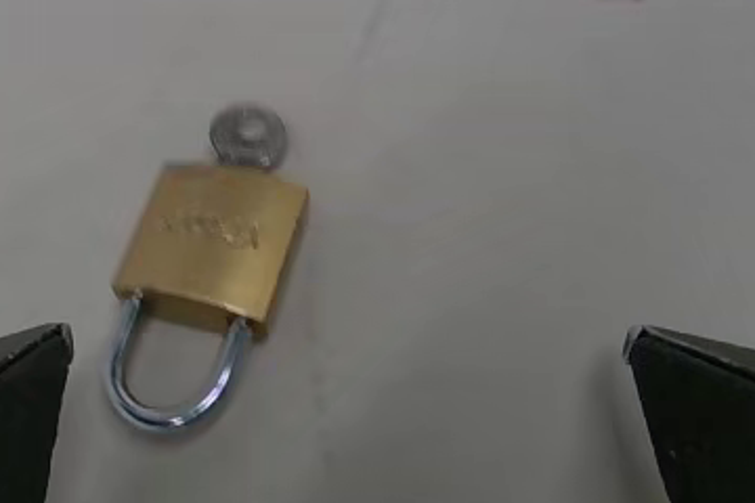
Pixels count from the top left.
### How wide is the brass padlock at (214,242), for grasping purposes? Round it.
My estimate is 0.02 m.

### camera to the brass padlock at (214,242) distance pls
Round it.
About 0.12 m from the camera.

